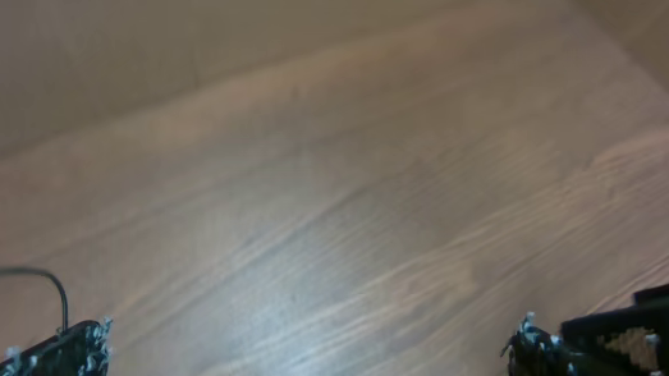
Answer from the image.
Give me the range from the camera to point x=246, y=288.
49.3 cm, roughly.
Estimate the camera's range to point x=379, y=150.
I'd say 61.6 cm.
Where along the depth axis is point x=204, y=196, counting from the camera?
Somewhere near 53.7 cm.
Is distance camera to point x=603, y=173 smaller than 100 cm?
Yes
